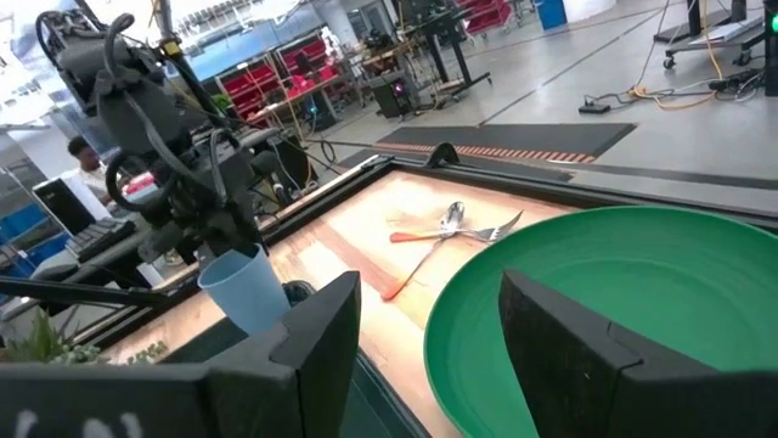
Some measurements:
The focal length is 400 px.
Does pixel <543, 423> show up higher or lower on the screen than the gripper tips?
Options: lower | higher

lower

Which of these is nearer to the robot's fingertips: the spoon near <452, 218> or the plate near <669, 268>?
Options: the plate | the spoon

the plate

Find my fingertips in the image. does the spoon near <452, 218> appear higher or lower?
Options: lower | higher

higher

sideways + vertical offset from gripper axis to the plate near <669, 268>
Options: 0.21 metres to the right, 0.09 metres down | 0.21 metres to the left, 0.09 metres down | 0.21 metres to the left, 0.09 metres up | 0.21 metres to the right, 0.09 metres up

0.21 metres to the right, 0.09 metres down

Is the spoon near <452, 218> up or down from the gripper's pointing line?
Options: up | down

down

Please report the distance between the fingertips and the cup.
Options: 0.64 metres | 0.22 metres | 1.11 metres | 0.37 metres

0.37 metres

